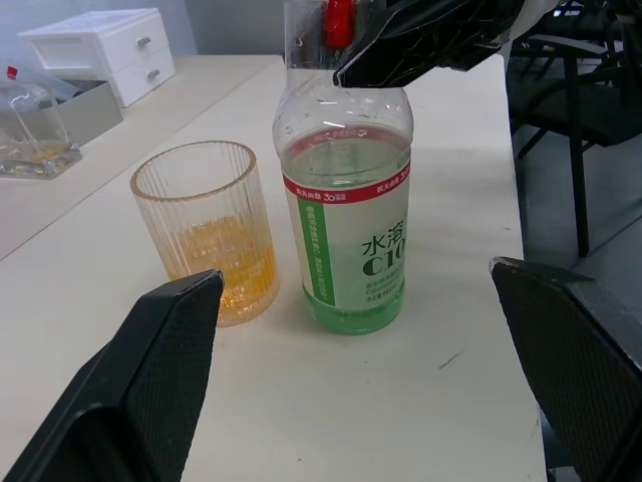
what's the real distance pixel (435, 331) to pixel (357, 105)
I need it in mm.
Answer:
137 mm.
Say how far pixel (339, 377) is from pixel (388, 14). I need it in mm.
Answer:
168 mm.
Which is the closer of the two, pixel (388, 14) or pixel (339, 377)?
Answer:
Pixel (388, 14).
